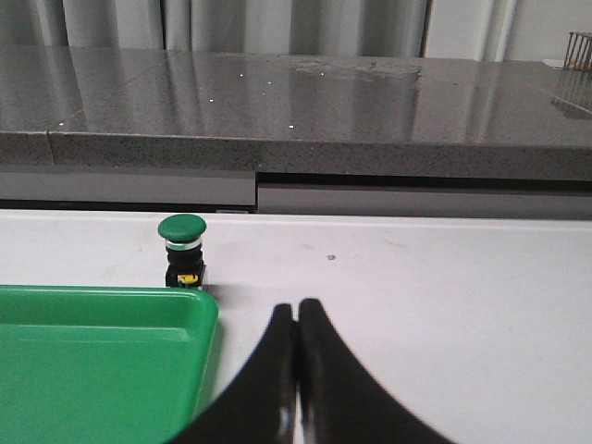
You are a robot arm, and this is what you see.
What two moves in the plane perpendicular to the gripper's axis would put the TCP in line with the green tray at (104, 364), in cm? 14.4 to the left; 15.4 down
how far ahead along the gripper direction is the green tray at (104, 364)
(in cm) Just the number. 17.9
